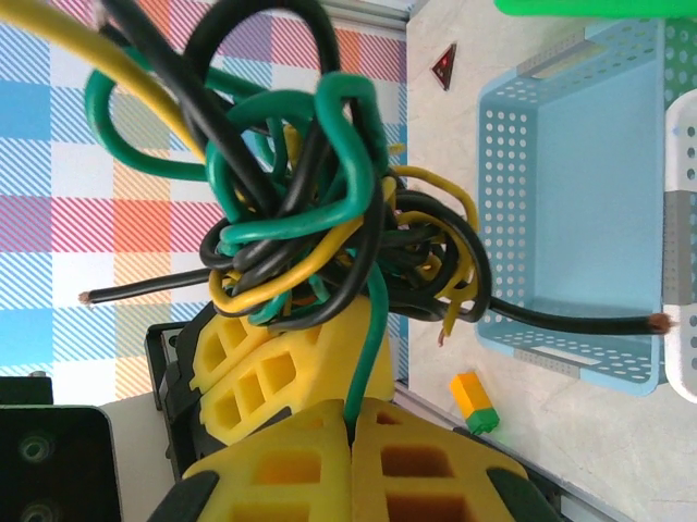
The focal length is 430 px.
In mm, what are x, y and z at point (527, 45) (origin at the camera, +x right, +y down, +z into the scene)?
(229, -270, 526)

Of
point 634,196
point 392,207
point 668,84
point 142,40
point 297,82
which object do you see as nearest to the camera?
point 142,40

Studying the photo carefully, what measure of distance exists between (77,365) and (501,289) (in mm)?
650

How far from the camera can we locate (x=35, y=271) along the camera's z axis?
0.658m

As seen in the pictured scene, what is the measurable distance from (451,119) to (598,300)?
1.216ft

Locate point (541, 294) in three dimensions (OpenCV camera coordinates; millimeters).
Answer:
(235, 38, 505)

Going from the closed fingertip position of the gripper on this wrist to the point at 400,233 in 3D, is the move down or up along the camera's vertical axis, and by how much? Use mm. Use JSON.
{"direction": "up", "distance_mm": 41}

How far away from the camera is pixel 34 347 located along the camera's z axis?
658 mm

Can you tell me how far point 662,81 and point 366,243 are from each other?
0.342 m

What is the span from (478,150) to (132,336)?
0.604m

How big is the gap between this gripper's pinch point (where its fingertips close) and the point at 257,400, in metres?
0.038

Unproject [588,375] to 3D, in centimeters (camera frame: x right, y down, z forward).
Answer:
(20.5, 9.5, 35.5)

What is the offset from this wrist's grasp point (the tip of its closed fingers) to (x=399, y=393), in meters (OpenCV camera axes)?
(0.110, 0.226, 0.760)

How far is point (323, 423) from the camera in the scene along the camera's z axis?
0.259 feet

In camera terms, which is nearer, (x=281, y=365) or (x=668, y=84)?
(x=281, y=365)

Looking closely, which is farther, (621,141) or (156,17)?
(156,17)

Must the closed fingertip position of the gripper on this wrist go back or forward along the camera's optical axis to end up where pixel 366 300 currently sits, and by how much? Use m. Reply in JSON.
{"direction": "forward", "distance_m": 0.019}

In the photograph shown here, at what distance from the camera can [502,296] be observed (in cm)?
50.5

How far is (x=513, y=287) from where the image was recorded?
0.507 meters

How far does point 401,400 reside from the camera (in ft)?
2.763

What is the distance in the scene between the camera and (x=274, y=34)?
78.4 centimetres

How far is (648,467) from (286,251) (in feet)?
1.566

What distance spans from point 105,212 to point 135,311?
169mm

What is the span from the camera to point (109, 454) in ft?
0.424

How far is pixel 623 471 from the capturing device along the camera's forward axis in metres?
0.415

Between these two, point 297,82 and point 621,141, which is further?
point 297,82

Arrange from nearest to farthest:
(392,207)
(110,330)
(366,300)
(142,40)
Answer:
(142,40) < (392,207) < (366,300) < (110,330)
